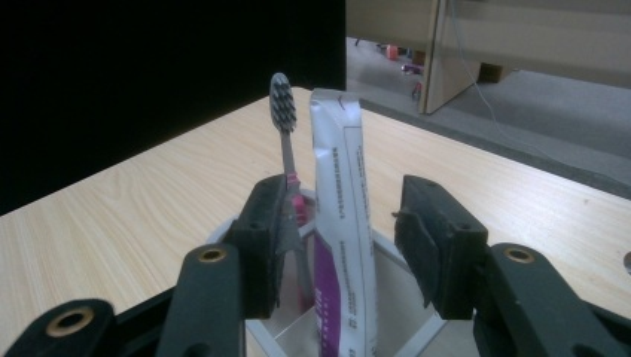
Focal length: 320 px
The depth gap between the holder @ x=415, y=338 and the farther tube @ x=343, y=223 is 2 cm.
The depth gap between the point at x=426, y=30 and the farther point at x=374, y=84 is 61 cm.
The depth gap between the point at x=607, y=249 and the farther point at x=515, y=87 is 166 cm.
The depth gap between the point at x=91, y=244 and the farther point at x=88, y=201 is 6 cm.
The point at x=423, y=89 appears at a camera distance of 172 cm.
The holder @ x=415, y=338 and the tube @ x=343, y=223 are 5 cm apart.
